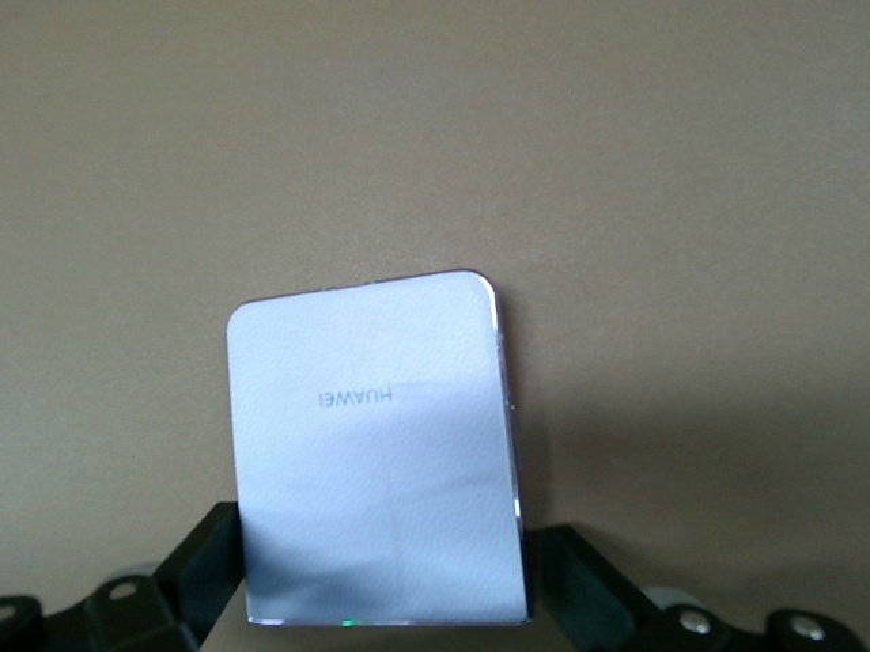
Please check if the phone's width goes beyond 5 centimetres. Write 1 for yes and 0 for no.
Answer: 1
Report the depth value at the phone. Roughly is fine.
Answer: 13 centimetres
